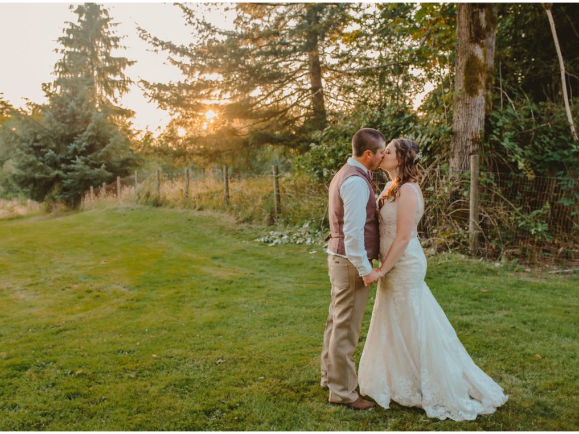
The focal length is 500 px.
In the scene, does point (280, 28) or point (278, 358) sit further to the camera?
point (280, 28)

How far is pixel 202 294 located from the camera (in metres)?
7.24

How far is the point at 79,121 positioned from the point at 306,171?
17.8 m

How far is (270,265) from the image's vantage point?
9.10m

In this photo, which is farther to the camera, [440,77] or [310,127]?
[310,127]

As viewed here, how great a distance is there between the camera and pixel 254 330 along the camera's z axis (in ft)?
18.3

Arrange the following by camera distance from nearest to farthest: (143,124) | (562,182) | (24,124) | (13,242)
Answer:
1. (562,182)
2. (13,242)
3. (24,124)
4. (143,124)

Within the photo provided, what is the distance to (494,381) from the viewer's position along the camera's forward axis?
152 inches

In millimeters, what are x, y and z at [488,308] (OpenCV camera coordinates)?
(2403, 1105, 6012)

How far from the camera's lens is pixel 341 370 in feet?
11.8

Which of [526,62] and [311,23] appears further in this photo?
[311,23]

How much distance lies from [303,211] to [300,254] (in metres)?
2.20

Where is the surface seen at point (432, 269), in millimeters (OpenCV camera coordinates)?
(2278, 835, 7965)

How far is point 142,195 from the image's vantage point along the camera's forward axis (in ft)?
66.5

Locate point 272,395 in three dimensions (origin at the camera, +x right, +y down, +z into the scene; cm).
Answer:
(-13, 139, 391)

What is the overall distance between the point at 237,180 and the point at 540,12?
355 inches

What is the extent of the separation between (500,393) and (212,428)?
208cm

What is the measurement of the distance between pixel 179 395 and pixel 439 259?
5658 mm

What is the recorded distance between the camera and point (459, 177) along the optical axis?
875 centimetres

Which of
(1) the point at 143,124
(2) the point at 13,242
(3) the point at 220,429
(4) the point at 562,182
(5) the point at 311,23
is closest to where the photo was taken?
(3) the point at 220,429

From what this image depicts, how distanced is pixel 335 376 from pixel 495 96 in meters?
7.44

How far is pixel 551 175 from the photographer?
349 inches

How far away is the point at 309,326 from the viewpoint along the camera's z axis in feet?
18.4
